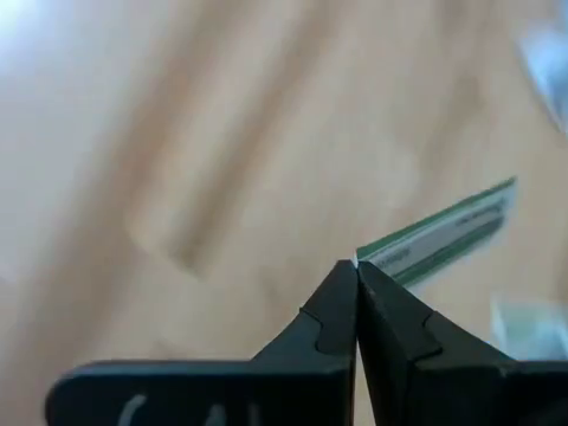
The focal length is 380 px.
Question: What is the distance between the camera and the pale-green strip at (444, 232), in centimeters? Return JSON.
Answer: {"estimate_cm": 21.0}

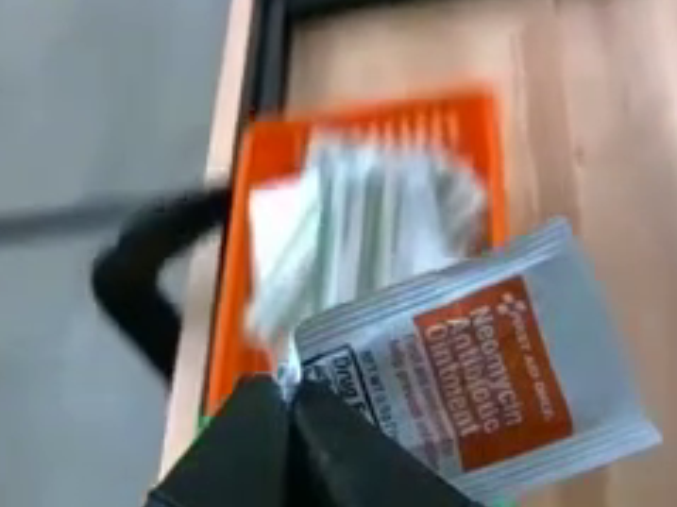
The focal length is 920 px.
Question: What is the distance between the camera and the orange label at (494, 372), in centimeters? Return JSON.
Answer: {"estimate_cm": 11.2}

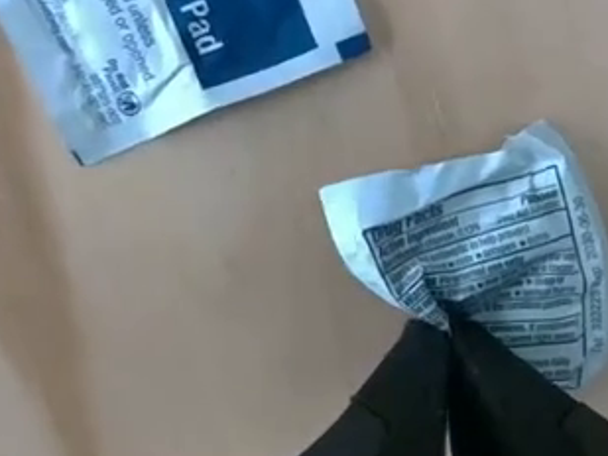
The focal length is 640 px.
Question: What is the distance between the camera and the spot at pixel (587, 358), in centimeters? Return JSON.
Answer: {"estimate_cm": 10.1}

